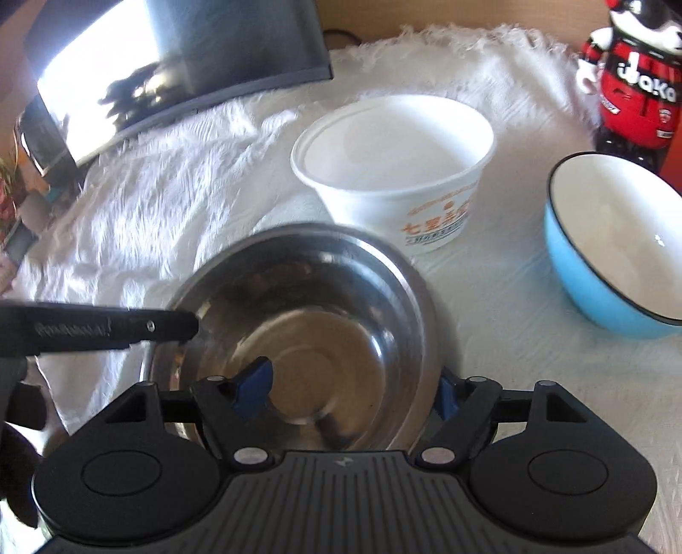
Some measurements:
- Please estimate how far the paper bowl at column 392, row 166 lies from the blue bowl at column 614, row 243.
(1) 35.2 cm
(2) 101.7 cm
(3) 59.8 cm
(4) 20.7 cm
- (4)
- Need depth of the paper bowl at column 392, row 166 from the camera.
(1) 50.4 cm
(2) 27.0 cm
- (2)
- what depth is the blue bowl at column 614, row 243 at
(1) 9.7 cm
(2) 5.1 cm
(3) 18.6 cm
(4) 35.6 cm
- (3)
- Is the dark monitor at column 179, row 64 nearer to the camera than the point at column 452, row 228, or the other way round?
(1) the point at column 452, row 228
(2) the dark monitor at column 179, row 64
- (1)
- When you look at this picture and think about how far things are from the camera, which would you say is nearer, the point at column 129, row 151 or the point at column 599, row 399?
(1) the point at column 599, row 399
(2) the point at column 129, row 151
- (1)
- Which is further into the scene, the point at column 330, row 365 or the point at column 406, row 37?
(1) the point at column 330, row 365
(2) the point at column 406, row 37
- (2)
- Range to the point at column 361, row 325?
(1) 1.8 cm
(2) 7.3 cm
(3) 14.7 cm
(4) 3.7 cm
- (3)
